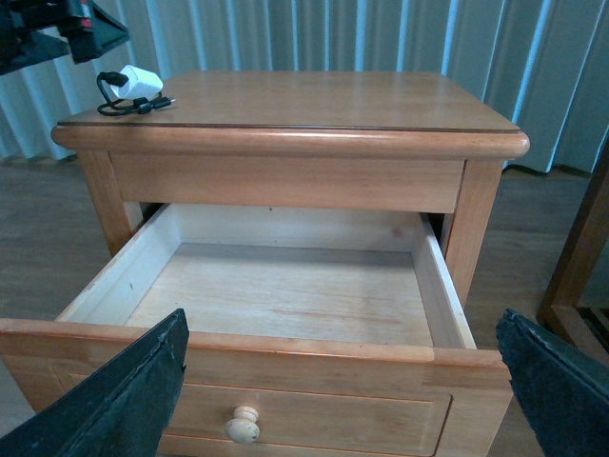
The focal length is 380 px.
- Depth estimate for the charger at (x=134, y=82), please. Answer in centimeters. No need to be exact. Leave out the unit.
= 41
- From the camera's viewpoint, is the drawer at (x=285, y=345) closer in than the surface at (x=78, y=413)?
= No.
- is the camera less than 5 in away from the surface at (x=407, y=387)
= No.
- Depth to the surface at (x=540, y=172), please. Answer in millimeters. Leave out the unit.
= 1618
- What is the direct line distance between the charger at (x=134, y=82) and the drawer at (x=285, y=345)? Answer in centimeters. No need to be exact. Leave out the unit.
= 33
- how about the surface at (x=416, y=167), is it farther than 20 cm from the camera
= Yes.
